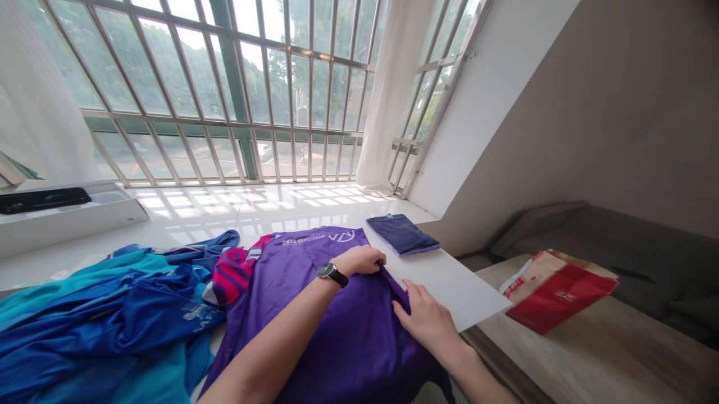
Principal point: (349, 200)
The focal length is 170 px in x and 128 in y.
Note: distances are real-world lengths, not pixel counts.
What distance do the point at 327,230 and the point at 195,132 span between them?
0.93 m

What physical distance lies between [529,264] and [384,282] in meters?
0.60

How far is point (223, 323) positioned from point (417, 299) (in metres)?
0.35

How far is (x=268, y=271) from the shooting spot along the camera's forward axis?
424 millimetres

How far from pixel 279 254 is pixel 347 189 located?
777 millimetres

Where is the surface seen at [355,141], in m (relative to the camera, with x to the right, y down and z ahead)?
(0.038, -0.520, 1.147)

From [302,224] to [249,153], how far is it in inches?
32.36

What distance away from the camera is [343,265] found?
34.5cm

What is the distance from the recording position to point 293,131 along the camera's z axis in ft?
3.15

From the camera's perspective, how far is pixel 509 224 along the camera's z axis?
110.6cm

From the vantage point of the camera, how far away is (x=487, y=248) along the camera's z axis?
1239mm

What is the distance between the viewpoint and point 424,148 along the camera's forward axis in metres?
0.90

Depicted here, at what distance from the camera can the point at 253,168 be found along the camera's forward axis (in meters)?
1.10

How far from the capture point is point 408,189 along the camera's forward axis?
3.419 feet

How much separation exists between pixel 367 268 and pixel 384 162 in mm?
904

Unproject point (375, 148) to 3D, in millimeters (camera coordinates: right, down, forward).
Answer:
(152, -419, 1050)

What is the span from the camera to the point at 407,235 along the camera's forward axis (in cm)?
55.3

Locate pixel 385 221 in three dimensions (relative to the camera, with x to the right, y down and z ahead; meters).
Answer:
(0.126, 0.099, 0.626)
